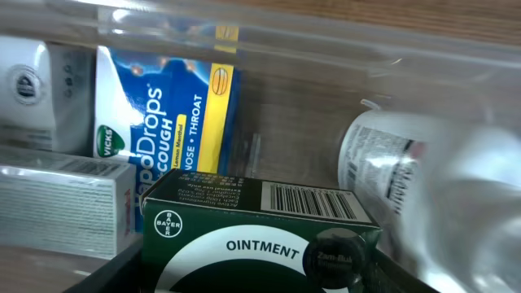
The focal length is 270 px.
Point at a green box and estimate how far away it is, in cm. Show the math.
Location: (247, 235)
Opposite edges: (144, 230), (379, 230)
Size in pixels = 379 - 144 = 235 px
Physical size ~ 6.3 cm
Distance from the camera = focal length * physical size / size in pixels = 270 * 6.3 / 235 = 7.2 cm
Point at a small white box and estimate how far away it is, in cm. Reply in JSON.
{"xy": [67, 192], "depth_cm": 13.2}
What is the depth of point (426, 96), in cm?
16.8
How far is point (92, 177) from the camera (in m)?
0.131
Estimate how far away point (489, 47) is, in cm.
16.0
